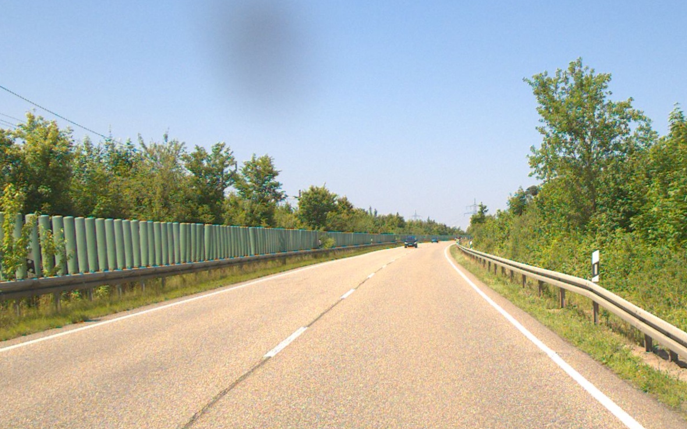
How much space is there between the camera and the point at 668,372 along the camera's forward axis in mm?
10579

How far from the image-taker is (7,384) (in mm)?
10163

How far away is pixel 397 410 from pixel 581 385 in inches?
97.4

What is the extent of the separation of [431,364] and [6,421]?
205 inches

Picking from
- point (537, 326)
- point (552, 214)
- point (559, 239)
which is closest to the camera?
point (537, 326)

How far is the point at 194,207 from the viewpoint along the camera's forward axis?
48326 mm

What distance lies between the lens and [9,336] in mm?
14840

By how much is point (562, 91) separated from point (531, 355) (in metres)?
25.6

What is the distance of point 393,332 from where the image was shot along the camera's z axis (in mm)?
15447

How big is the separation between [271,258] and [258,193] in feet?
62.2

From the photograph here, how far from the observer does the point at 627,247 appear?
26.5m

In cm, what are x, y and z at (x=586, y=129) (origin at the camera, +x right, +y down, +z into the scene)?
(945, -316, 3598)

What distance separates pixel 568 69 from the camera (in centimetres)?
3613

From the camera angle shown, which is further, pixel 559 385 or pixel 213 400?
pixel 559 385

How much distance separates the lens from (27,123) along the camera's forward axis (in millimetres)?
28028

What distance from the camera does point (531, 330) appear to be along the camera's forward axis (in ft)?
51.8

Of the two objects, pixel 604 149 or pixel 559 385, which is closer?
pixel 559 385

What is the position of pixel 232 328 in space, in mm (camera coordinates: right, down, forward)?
(-1870, 1851, 16198)

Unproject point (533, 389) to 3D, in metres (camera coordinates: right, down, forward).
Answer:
(1.98, 1.74, 9.65)

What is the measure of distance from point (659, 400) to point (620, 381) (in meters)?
1.16

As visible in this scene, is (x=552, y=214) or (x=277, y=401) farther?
(x=552, y=214)

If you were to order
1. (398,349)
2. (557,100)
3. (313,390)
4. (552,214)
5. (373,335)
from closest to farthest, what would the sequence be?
(313,390) < (398,349) < (373,335) < (557,100) < (552,214)

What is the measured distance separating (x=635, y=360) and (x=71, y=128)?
64.4ft
